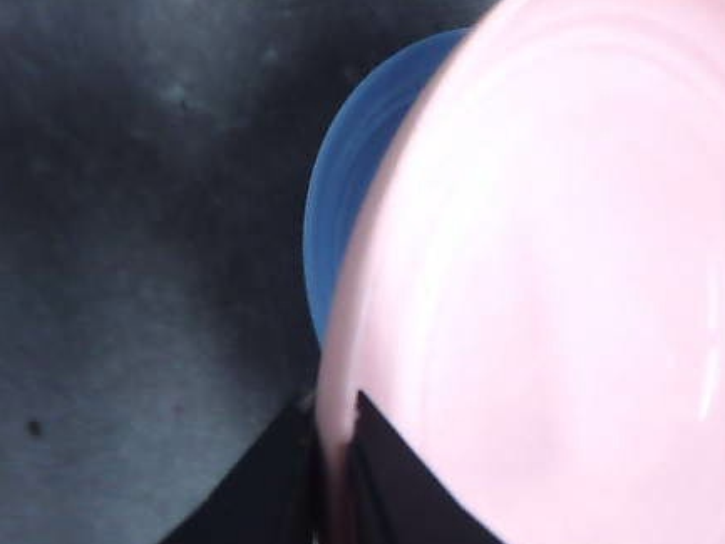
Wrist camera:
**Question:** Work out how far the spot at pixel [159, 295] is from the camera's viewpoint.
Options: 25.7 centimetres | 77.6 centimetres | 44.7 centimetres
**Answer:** 25.7 centimetres

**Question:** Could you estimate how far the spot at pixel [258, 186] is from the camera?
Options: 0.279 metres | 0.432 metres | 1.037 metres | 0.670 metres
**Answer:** 0.279 metres

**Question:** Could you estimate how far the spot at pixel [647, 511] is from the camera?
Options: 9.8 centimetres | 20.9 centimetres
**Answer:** 20.9 centimetres

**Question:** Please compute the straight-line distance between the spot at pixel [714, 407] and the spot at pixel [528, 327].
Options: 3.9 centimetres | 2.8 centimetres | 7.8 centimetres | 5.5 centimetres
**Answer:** 7.8 centimetres

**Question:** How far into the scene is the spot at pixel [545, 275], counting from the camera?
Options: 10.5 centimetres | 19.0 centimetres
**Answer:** 19.0 centimetres

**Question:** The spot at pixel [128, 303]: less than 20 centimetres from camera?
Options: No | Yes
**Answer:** No

